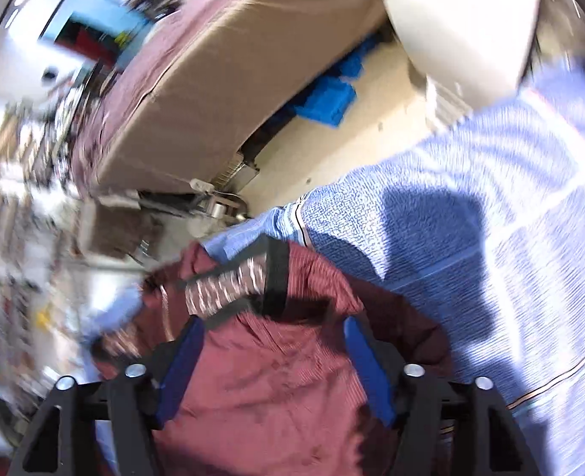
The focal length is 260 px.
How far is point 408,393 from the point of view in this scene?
2.66 inches

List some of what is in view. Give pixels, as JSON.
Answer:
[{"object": "sheet", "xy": [508, 272]}]

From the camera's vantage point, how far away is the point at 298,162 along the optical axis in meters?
1.06

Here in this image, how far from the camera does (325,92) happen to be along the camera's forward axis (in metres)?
0.95

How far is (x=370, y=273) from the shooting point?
0.24 metres

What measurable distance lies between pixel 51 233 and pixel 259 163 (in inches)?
120.08

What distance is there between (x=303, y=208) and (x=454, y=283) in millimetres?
177

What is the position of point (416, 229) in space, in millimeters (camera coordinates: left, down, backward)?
(-115, -9, -221)

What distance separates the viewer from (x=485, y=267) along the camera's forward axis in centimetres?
18.2

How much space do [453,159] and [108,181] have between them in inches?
41.29

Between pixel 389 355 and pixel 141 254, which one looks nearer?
pixel 389 355

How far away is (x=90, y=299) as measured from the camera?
85.46 inches

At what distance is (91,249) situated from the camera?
3.666 feet

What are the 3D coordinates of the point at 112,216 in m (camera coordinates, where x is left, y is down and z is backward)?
(1.028, -0.139, -1.237)

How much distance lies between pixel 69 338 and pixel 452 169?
3154mm

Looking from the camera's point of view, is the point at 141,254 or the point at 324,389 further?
the point at 141,254

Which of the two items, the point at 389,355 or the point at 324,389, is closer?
the point at 389,355

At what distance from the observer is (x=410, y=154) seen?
232 millimetres
